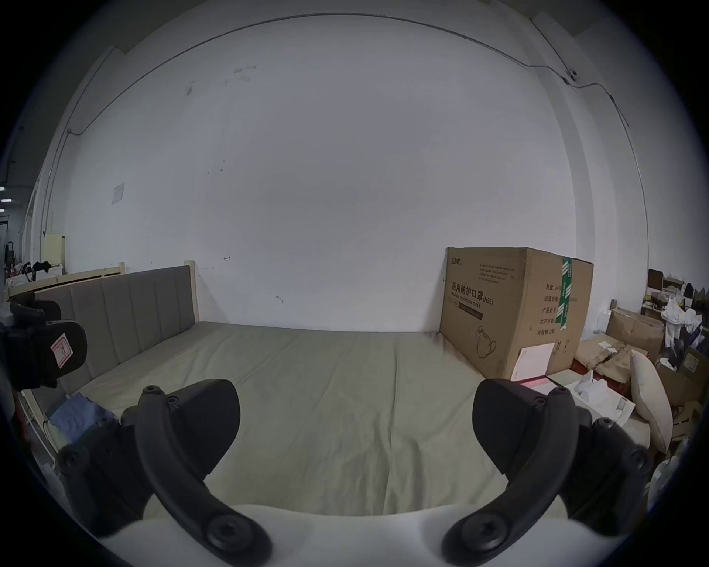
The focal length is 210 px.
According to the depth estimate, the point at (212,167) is 38.9 inches from the camera.
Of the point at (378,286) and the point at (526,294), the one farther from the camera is the point at (378,286).
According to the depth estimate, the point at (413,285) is 44.2 inches from the camera.
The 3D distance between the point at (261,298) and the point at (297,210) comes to 20.5 inches.
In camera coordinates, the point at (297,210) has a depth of 41.1 inches.
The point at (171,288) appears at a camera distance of 33.4 inches.
